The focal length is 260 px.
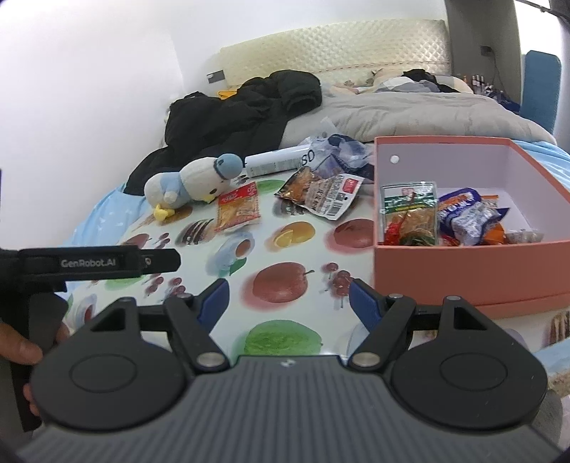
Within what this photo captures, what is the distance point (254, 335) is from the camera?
11.96 inches

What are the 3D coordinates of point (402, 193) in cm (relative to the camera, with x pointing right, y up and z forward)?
(19.9, 4.6, 43.2)

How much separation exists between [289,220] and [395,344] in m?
0.454

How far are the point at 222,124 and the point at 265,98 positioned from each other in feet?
0.752

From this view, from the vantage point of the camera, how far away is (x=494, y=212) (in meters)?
0.283

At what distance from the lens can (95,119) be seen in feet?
3.852

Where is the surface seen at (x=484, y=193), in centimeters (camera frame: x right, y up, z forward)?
(40.6, 5.3, 43.6)

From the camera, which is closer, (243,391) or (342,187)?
(243,391)

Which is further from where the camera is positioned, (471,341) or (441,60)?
(441,60)

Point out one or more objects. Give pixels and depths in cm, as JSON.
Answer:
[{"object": "green-topped packet", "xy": [409, 214], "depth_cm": 39.3}]

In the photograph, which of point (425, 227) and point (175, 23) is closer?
point (425, 227)

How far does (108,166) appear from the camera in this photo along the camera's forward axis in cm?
130.9

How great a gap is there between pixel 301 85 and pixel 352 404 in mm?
933

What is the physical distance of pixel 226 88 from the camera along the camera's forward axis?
6.579 feet

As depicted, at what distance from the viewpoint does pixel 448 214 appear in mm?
349

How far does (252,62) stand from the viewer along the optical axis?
1793mm

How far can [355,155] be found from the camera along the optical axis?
1.784 feet

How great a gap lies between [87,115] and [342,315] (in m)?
1.630
